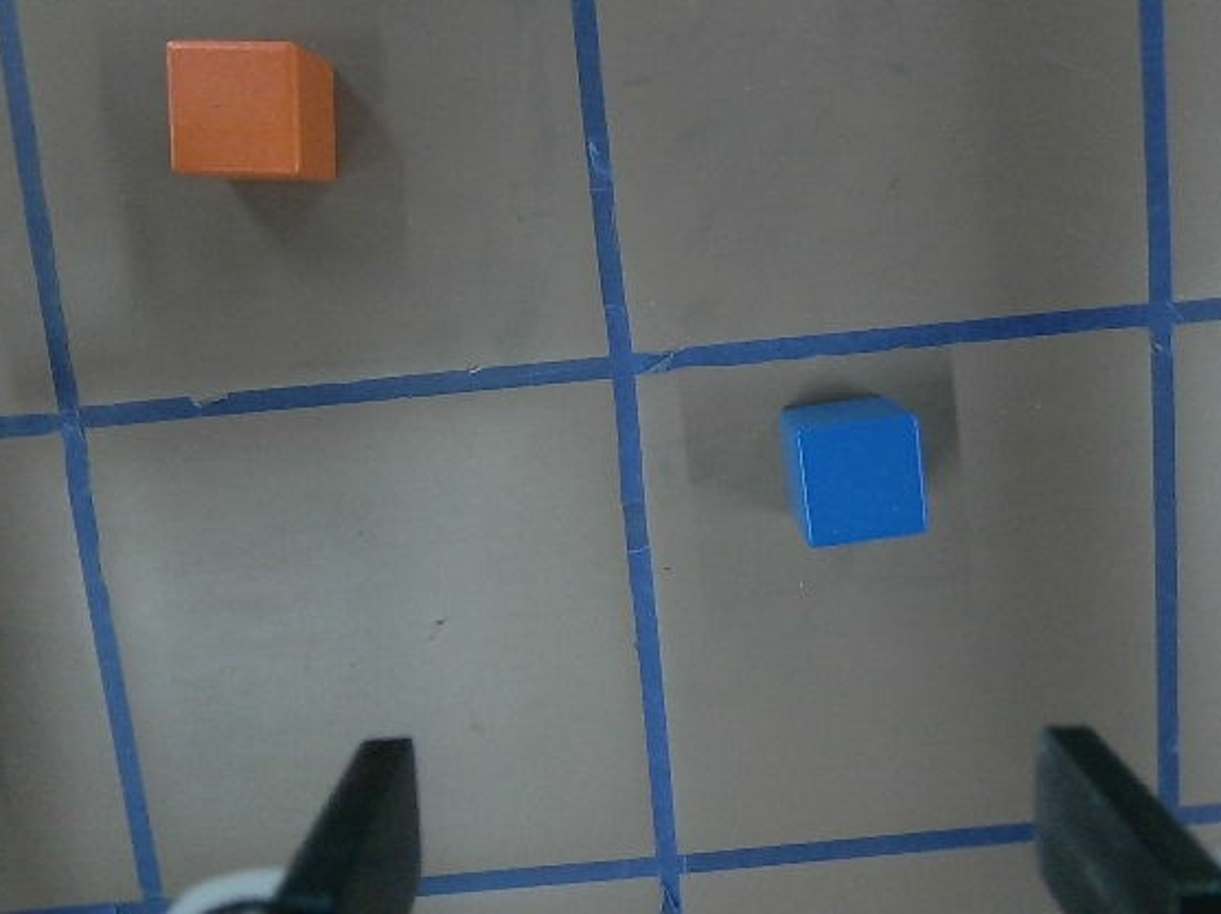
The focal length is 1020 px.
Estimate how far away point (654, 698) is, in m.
0.469
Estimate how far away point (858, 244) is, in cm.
44.0
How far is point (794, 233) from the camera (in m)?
0.440
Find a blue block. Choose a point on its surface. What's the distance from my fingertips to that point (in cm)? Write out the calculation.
Where the fingertips would meet: pixel (719, 755), depth ≈ 16.0 cm
Blue block: pixel (851, 452), depth ≈ 40.3 cm
Forward = object depth - fingertip depth = 40.3 - 16.0 = 24.3 cm
Right of the fingertips ≈ 7.0 cm
Down from the fingertips ≈ -3.2 cm
Total distance = √(forward² + right² + down²) = √(24.3² + 7.0² + (-3.2)²) = 25.5 cm
